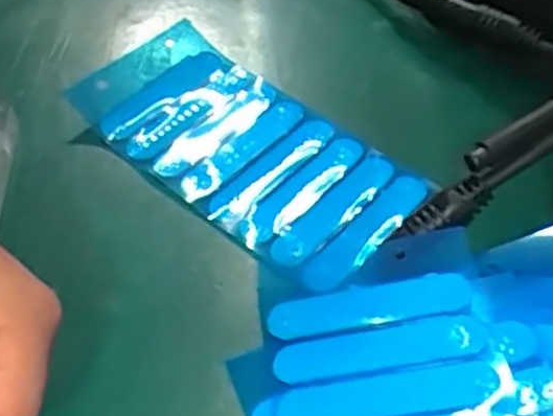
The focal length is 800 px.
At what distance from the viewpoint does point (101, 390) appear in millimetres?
203

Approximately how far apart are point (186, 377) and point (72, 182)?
0.247 ft

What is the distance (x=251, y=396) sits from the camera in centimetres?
19.9

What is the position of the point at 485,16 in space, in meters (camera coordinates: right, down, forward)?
(0.071, -0.065, 0.272)

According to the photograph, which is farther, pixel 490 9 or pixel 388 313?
pixel 490 9

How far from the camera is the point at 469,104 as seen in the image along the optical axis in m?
0.281

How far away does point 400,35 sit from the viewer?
295 mm

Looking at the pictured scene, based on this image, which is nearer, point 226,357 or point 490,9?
point 226,357

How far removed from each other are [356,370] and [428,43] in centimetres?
14.0

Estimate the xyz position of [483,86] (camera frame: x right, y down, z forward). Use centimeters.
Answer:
(7.1, -4.2, 27.7)

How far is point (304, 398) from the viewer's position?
197 mm

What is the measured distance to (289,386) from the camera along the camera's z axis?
0.654 ft

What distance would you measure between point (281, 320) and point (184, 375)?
0.092 feet

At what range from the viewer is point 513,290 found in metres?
0.210

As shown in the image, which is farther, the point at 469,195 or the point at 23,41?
the point at 23,41

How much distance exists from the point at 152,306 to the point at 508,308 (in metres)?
0.093

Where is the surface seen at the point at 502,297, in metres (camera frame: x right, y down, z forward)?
(0.057, 0.023, 0.208)

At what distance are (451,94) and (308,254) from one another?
0.312ft

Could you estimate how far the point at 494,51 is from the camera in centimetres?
27.5

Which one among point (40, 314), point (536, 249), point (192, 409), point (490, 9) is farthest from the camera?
point (490, 9)

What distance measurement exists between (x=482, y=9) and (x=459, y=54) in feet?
0.059

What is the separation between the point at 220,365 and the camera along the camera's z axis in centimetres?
20.6

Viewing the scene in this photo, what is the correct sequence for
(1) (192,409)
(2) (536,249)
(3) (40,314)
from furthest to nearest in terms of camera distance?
1. (2) (536,249)
2. (1) (192,409)
3. (3) (40,314)
